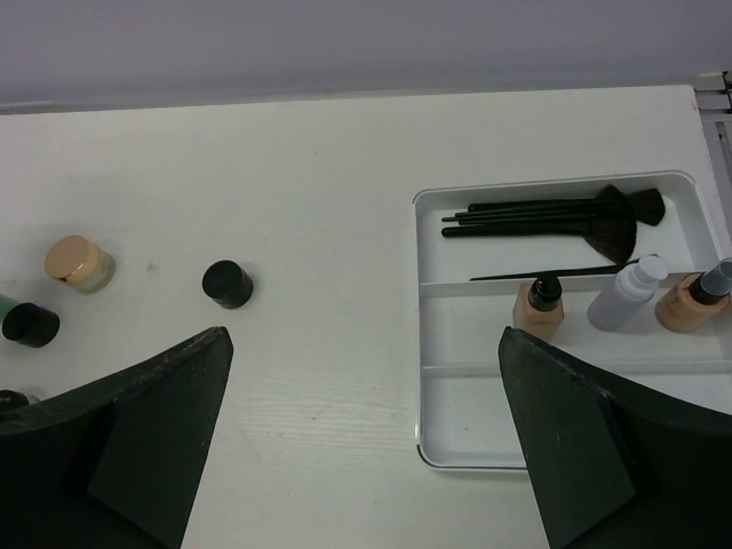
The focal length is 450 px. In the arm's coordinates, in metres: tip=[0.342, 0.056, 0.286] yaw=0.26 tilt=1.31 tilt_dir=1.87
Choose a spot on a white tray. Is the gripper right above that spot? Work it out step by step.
White tray: pixel (458, 446)
Spot straight below the gripper: (417, 430)
Offset right in the picture ~ 0.033 m
Offset up in the picture ~ -0.012 m
Picture right, in the arm's axes = (cos(yaw), sin(yaw)) = (cos(0.26), sin(0.26)) = (0.966, 0.257)
Picture up, in the arm's axes = (-sin(yaw), cos(yaw)) = (-0.257, 0.966)
Move = offset right * picture right + offset up * picture up = 0.033 * (0.966, 0.257) + (-0.012) * (-0.257, 0.966) = (0.035, -0.003) m
New position = tip + move = (0.342, 0.056) + (0.035, -0.003) = (0.377, 0.053) m
Length of the move = sqrt(0.035**2 + (-0.003)**2) = 0.035 m
Lined up (within 0.02 m)? 0.035 >= 0.02, so no
